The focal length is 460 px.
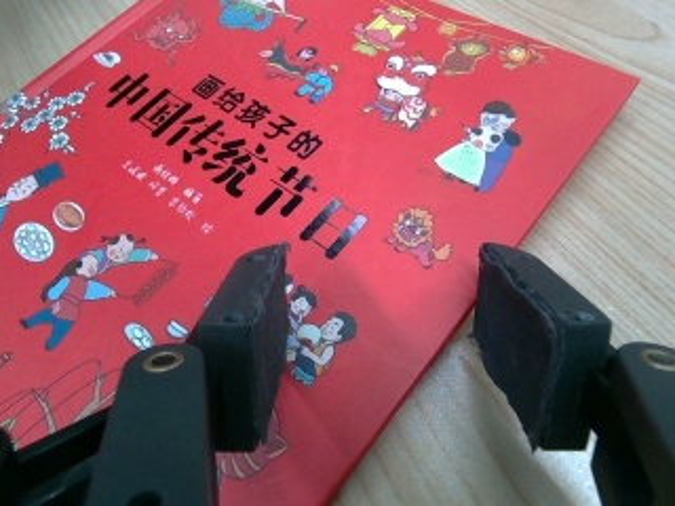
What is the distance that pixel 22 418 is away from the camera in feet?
0.36

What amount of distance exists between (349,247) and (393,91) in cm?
5.5

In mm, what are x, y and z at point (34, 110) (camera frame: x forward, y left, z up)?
(163, 107, 50)

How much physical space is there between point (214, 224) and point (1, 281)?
0.207ft

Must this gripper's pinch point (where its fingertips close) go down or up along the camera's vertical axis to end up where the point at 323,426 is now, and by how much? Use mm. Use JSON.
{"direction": "down", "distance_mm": 31}

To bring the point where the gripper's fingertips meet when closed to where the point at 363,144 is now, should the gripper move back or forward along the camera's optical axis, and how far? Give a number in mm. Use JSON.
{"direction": "forward", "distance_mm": 21}

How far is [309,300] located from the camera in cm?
11.3

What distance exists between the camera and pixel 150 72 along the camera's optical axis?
0.16m

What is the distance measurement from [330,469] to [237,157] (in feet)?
0.29

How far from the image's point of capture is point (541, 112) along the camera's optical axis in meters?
0.13

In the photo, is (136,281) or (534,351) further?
(136,281)

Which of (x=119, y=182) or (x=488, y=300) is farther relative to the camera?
(x=119, y=182)

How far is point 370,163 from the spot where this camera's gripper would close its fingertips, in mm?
36

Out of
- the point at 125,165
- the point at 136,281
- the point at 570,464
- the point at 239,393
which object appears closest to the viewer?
the point at 239,393

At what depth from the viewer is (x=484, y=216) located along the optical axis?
11.7cm

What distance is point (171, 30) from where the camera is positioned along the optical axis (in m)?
0.17

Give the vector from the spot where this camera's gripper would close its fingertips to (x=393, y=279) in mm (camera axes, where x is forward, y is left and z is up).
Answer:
(1, -3, 0)

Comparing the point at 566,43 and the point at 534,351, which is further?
the point at 566,43

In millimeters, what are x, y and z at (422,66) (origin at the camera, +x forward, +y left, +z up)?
(144, -27, 59)

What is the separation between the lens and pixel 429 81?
14.1 centimetres

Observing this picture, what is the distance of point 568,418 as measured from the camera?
0.07 metres

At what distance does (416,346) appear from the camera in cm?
10.5

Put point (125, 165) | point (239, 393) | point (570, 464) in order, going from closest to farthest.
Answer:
point (239, 393)
point (570, 464)
point (125, 165)

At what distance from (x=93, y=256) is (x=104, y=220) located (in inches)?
0.46

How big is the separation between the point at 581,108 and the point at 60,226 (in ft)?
0.51

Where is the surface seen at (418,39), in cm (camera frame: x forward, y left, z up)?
(15.0, -2.7, 7.0)

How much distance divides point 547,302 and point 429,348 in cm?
4.0
